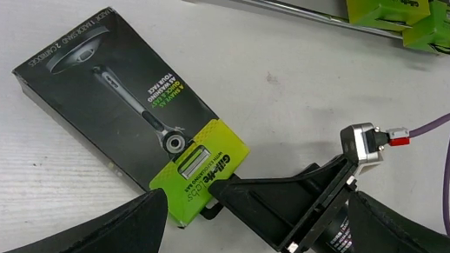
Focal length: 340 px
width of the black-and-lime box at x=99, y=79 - 3.8 inches.
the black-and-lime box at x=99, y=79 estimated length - 6.8 inches.
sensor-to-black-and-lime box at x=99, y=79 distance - 11.1 inches.
